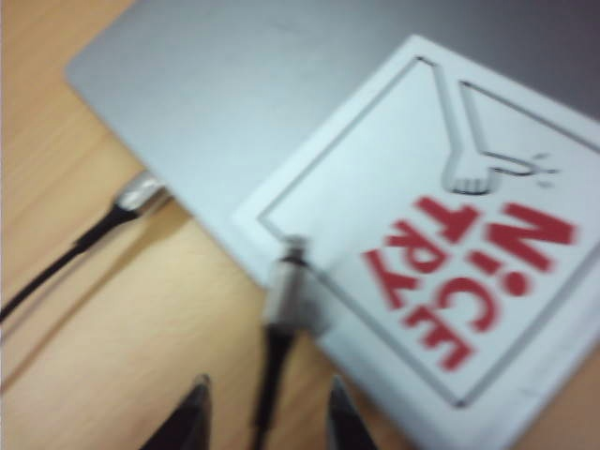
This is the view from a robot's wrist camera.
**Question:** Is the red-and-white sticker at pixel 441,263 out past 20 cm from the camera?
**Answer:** No.

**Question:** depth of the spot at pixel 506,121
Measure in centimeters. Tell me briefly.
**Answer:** Around 12.4 cm.

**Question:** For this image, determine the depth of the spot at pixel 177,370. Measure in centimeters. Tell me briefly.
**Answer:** Somewhere near 14.5 cm.

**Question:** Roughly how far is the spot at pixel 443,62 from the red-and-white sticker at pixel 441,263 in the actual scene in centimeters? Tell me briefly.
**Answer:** Estimated: 6.9 cm.

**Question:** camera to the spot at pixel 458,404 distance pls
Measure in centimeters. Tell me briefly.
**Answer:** About 9.8 cm from the camera.

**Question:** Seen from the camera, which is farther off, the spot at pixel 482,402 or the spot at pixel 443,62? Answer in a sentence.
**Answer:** I'd go with the spot at pixel 443,62.

